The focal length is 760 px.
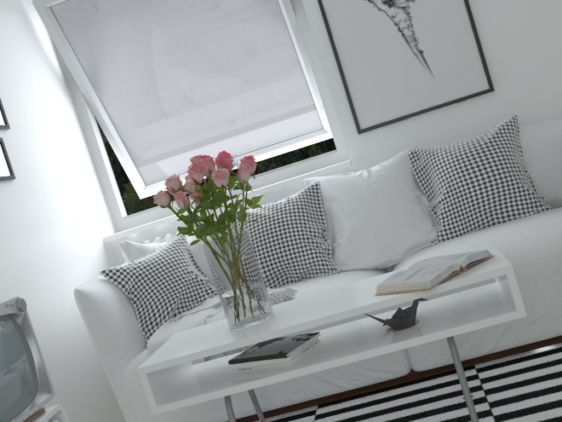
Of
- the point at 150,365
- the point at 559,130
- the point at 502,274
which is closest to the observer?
the point at 502,274

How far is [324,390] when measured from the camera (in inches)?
120

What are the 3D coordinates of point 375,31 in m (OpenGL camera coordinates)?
(0.49, 0.92, -3.92)

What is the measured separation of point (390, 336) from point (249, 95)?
92.2 inches

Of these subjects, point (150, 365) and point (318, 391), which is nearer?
point (150, 365)

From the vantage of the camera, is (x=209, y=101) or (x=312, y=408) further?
(x=209, y=101)

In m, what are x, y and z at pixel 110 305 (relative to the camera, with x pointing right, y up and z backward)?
(-0.74, -0.41, -3.27)

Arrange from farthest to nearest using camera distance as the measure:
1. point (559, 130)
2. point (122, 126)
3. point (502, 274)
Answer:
point (122, 126) > point (559, 130) > point (502, 274)

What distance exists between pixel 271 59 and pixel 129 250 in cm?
140

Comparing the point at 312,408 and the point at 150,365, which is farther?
the point at 312,408

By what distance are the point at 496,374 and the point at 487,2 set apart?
1954 mm

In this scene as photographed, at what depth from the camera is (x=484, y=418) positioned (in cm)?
247

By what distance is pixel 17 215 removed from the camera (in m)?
3.34

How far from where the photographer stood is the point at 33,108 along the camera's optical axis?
12.5 ft

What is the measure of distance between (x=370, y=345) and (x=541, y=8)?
2285 millimetres

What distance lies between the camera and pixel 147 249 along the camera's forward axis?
3640 millimetres

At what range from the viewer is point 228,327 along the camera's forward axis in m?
2.62

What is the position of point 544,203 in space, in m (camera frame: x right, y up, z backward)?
(1.16, 0.03, -3.34)

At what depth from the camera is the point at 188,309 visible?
3486mm

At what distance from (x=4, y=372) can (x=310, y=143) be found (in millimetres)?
2689

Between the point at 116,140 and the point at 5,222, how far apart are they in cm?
138

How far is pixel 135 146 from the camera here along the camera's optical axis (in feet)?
15.0

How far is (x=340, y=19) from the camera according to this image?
3939 mm
